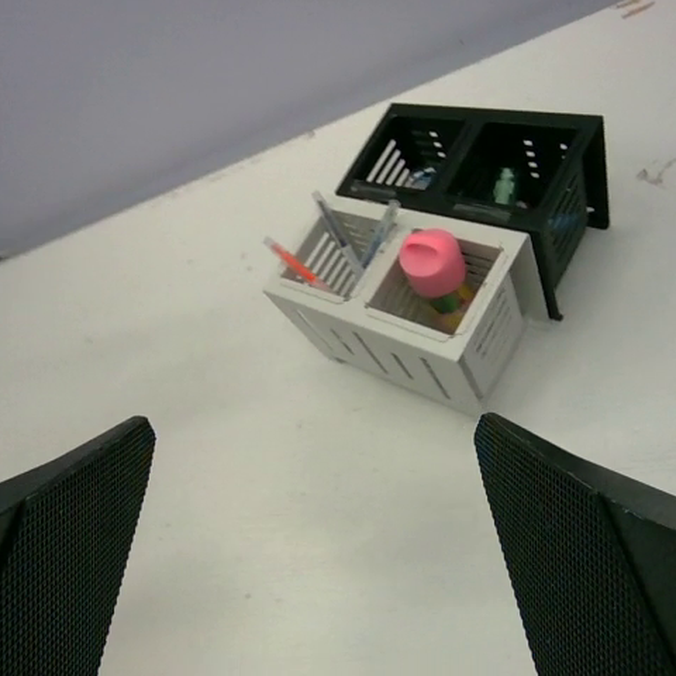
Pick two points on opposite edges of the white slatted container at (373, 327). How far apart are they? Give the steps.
True span ~ 20.1 cm
Edges: (300, 243), (521, 334)
Apparent span = sqrt((521 - 300)**2 + (334 - 243)**2) = 239 px
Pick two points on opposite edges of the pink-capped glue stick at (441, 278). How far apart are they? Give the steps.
True span ~ 3.8 cm
Edges: (415, 291), (465, 268)
Apparent span = sqrt((465 - 415)**2 + (291 - 268)**2) = 55 px
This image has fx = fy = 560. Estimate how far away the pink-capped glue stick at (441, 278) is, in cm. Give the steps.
Depth = focal length * true span / apparent span = 560 * 3.8 / 55 = 38.7 cm
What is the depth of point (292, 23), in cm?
67.4
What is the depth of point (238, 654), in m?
0.471
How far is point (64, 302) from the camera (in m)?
0.843
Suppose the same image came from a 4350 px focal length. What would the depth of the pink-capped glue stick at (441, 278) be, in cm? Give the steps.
Depth = focal length * true span / apparent span = 4350 * 3.8 / 55 = 300.5 cm
